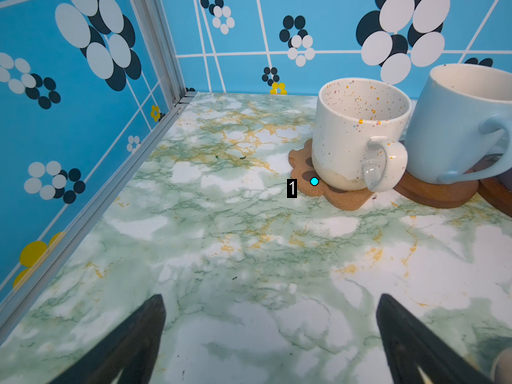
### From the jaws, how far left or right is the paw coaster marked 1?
61mm to the right

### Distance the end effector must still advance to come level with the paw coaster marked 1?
183mm

